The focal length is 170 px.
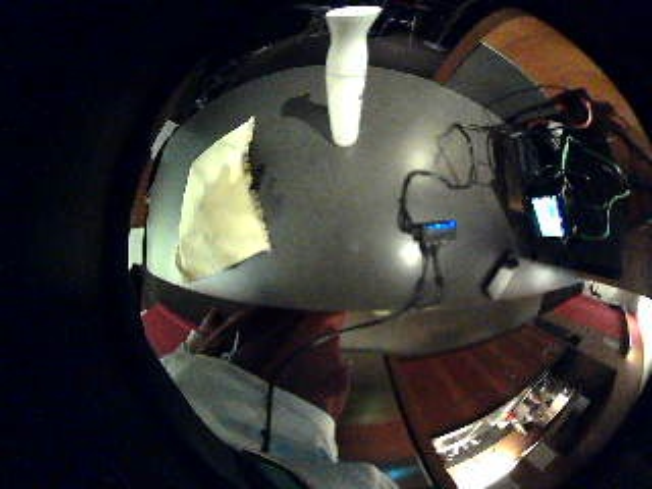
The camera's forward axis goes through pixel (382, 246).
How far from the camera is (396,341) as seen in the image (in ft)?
3.838

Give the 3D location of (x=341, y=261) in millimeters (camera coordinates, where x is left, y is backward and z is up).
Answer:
(80, -319, -30)

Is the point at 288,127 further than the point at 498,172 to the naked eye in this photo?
No

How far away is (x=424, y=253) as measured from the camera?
346mm

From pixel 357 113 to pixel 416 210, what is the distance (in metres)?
0.225

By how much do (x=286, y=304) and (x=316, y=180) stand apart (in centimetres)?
26.3

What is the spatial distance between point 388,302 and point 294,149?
0.386m

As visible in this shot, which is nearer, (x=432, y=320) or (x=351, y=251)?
(x=351, y=251)

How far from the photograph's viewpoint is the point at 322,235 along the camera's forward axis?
30.9 cm

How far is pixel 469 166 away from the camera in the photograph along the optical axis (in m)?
0.363

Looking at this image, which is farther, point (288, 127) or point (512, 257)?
point (512, 257)

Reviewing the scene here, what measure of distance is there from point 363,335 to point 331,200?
3.691 feet

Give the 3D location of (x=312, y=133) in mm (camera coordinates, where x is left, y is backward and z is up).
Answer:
(151, -288, 246)

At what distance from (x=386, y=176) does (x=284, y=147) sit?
235mm

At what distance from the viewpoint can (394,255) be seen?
339 millimetres

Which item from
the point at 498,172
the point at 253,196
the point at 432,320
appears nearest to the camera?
the point at 253,196

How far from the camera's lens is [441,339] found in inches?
48.22

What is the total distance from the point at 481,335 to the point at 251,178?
6.228 feet

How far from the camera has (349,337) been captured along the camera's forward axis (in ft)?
3.701

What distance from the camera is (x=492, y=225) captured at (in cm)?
39.0

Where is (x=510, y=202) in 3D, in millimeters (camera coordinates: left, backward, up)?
(-381, -390, 130)

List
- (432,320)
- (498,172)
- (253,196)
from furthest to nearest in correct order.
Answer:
1. (432,320)
2. (498,172)
3. (253,196)

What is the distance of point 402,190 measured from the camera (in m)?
0.330
